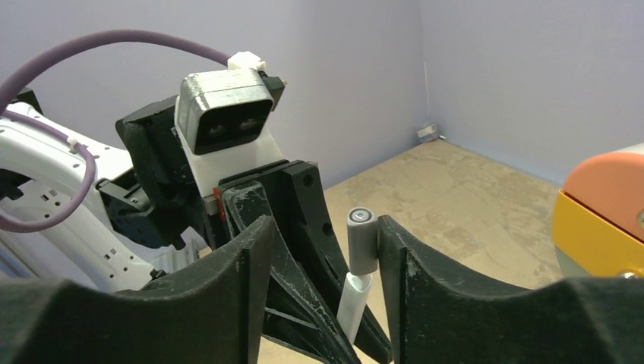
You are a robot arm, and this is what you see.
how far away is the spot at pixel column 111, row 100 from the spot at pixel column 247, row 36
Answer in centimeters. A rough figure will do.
It comes to 29cm.
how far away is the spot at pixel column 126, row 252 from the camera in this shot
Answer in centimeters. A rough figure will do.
Close to 46cm.
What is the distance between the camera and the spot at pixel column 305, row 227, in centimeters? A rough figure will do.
About 20cm from the camera.
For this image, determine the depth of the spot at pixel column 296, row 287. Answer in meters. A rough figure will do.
About 0.18m from the camera.
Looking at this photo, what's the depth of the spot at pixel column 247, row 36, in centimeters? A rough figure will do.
About 68cm from the camera.
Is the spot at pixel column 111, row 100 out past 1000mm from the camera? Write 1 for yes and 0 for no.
0
